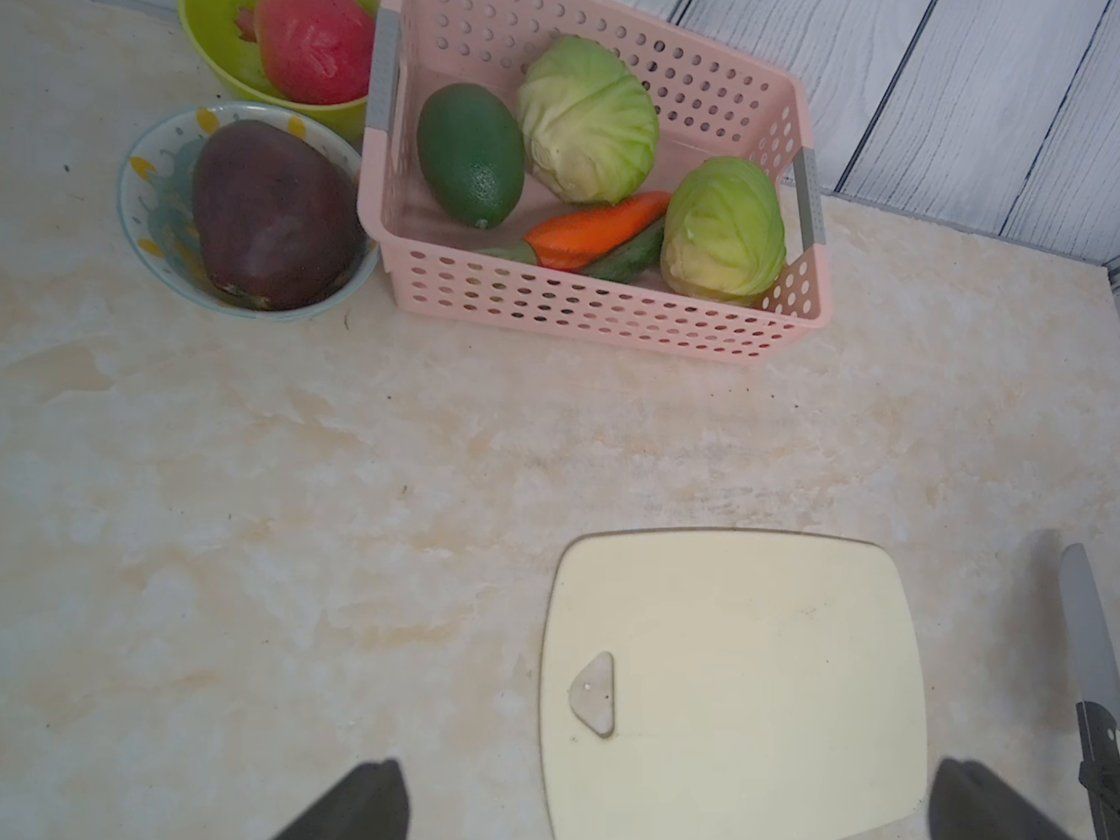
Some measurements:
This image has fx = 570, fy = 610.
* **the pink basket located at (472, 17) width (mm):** 301
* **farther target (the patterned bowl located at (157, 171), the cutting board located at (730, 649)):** cutting board
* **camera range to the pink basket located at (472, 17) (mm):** 387
